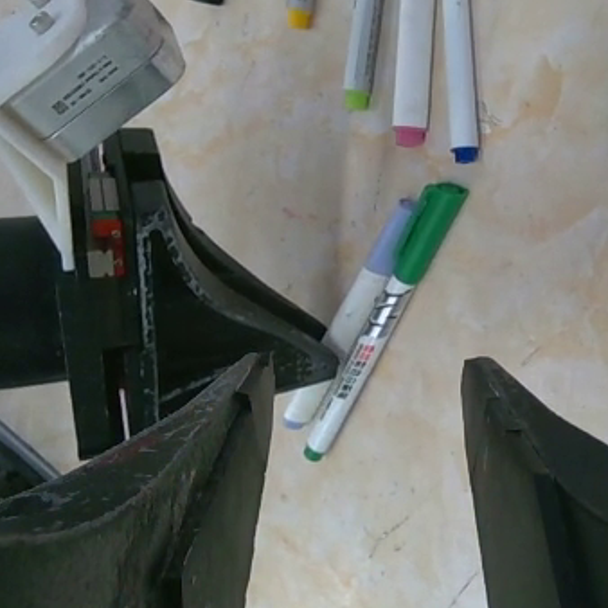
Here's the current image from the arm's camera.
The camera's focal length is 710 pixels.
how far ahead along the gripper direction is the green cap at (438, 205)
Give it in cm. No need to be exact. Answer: 10
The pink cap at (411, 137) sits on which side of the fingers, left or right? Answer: right
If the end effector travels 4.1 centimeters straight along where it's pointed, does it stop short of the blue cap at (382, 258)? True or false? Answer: True.
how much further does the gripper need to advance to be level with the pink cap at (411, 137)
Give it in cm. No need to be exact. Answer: 13
